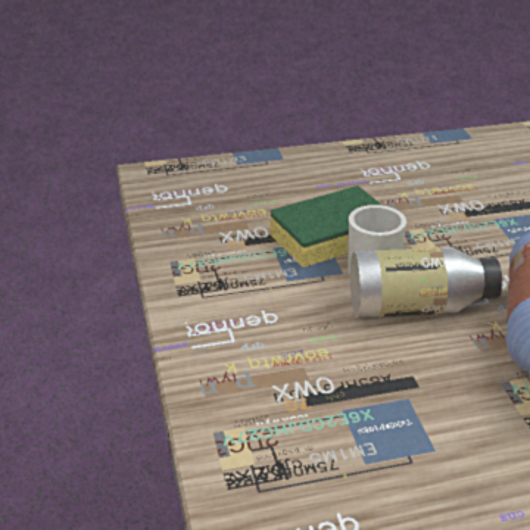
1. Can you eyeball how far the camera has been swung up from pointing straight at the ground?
56°
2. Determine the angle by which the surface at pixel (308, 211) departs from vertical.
90°
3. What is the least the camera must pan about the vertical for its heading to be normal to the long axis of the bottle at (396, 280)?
4°
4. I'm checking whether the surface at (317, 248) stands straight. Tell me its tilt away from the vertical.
2°
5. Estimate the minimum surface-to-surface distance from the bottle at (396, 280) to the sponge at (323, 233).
4 centimeters
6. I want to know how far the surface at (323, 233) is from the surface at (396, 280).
10 centimeters
